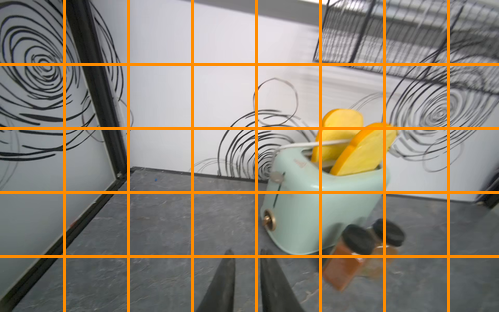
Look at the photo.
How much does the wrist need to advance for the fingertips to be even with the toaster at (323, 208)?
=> roughly 0.144 m
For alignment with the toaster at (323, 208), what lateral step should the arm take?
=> 0.117 m to the right
